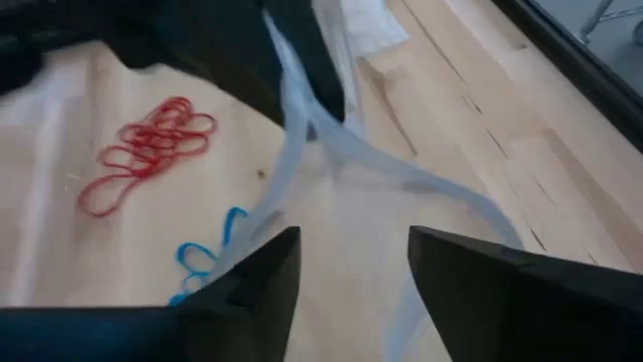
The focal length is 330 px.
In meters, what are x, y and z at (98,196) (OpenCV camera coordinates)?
(-0.207, 0.013, 0.298)

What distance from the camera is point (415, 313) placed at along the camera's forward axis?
230 mm

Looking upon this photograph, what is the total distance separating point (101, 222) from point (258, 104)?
0.283m

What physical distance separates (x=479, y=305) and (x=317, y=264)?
192 millimetres

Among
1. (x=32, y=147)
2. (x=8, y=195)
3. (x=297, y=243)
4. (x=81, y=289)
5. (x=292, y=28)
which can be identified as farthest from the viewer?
(x=32, y=147)

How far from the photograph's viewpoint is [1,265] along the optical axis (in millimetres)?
272

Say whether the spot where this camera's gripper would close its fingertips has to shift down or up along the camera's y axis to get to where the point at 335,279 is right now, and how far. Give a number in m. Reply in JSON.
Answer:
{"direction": "down", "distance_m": 0.054}

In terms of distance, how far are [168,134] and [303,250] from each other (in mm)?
186

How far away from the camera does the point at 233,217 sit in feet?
0.909

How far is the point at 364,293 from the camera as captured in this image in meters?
0.240

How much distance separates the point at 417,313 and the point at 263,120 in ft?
0.732

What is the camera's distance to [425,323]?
22.6cm

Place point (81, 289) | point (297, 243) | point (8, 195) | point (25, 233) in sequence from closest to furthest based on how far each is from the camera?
point (297, 243)
point (81, 289)
point (25, 233)
point (8, 195)

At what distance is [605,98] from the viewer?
0.299 meters

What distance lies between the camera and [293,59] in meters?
0.060

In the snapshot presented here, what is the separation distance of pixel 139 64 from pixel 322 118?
2.95 inches

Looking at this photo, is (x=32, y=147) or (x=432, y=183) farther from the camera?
(x=32, y=147)

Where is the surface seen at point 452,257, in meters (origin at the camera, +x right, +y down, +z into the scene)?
(0.032, 0.018, 0.080)

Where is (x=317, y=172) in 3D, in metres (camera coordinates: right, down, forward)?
(-0.005, -0.009, 0.293)

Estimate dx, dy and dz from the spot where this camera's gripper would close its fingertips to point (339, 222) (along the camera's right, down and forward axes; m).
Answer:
(0.002, 0.014, 0.159)

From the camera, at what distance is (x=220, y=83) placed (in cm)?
8.4

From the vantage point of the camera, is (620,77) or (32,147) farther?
(32,147)

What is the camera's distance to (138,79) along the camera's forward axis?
0.372m

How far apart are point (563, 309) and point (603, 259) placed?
0.258 m

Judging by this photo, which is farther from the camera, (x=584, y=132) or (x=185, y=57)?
(x=584, y=132)

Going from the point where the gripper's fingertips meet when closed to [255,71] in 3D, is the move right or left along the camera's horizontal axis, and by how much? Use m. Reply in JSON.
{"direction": "left", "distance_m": 0.023}

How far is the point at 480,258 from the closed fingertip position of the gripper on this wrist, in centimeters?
4.4
